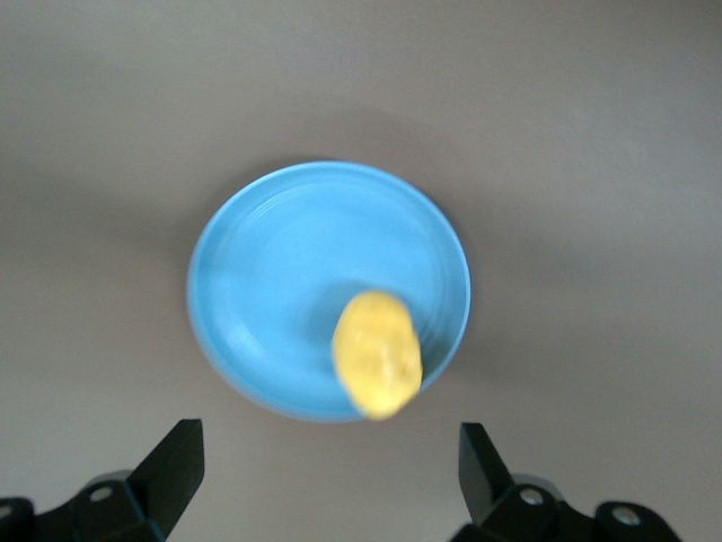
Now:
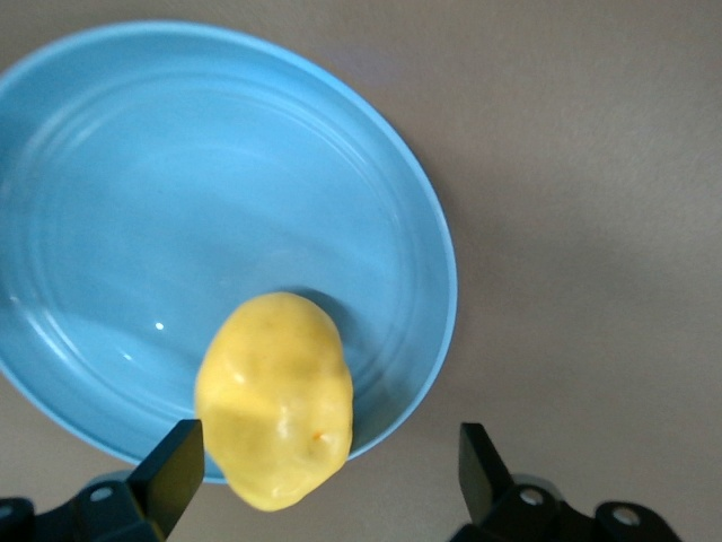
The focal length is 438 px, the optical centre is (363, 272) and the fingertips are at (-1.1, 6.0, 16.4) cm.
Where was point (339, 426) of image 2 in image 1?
[415, 359]
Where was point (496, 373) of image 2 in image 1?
[502, 327]
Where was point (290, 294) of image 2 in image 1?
[377, 290]
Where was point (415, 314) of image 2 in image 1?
[447, 295]
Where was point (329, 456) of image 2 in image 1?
[413, 377]
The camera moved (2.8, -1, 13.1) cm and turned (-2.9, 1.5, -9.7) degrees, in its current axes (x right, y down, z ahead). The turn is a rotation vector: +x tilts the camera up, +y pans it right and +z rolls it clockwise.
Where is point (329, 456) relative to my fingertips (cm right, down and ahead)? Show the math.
Same point in image 1: (413, 377)
Lens distortion: small
Without the rotation = (413, 377) rotated by (2.9, -1.5, 9.7) degrees = (385, 360)
Parallax in y = 360 - 456 = -96 px
Pixels from centre = 360 - 272 = 88 px
Depth = (focal length * move down - pixels from centre * move ahead) / parallax = (438 * (-1) - 88 * 13.1) / (-96) = (-438 - 1152.8) / (-96) = -1590.8 / (-96) = 16.6 cm
Right of the camera = (x - centre x) * depth / focal length = (329 - 363) * 16.6 / 438 = -1.3 cm
Down from the camera = (y - centre y) * depth / focal length = (456 - 272) * 16.6 / 438 = 7.0 cm
Offset = (right, down, depth) - fingertips = (-1.3, 7.0, 16.6) - (-1.1, 6.0, 16.4) = (-0.2, 1.0, 0.2) cm
Would closing now pinch that exact spot? maybe
